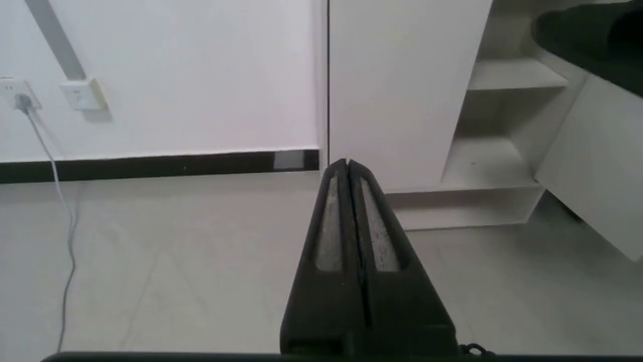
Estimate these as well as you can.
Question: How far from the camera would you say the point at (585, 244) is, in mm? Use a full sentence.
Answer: From where the picture was taken, the point at (585, 244) is about 686 mm away.

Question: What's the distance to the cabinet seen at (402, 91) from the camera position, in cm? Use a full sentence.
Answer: Looking through the camera, the cabinet seen at (402, 91) is about 48.4 cm away.

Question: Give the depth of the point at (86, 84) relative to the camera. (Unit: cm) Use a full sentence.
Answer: The point at (86, 84) lies at roughly 64.6 cm from the camera.

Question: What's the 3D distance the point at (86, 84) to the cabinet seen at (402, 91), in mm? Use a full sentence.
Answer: The distance separating the point at (86, 84) and the cabinet seen at (402, 91) is roughly 616 mm.

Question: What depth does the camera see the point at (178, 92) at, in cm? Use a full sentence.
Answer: Seen from the camera, the point at (178, 92) lies at a depth of 69.1 cm.

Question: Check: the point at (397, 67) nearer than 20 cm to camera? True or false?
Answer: False.

